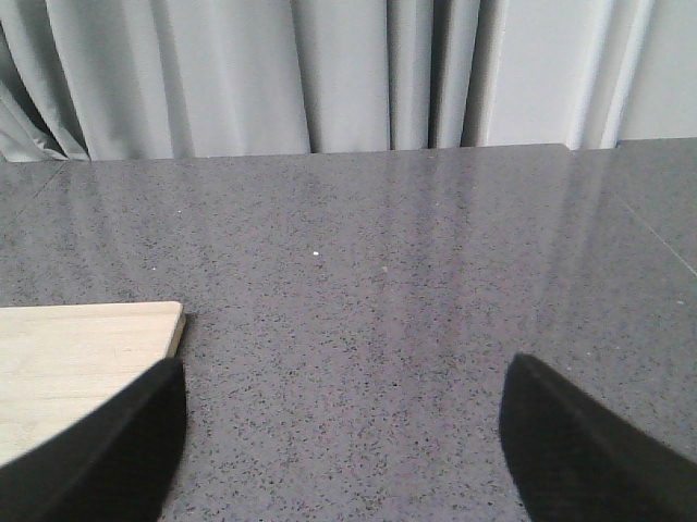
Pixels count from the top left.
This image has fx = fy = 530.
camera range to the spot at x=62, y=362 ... 15.0 in
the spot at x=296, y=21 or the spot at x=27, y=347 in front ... The spot at x=27, y=347
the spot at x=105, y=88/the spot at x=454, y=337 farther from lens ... The spot at x=105, y=88
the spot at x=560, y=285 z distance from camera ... 18.7 in
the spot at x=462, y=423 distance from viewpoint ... 13.9 in
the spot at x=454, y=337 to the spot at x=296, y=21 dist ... 17.2 in
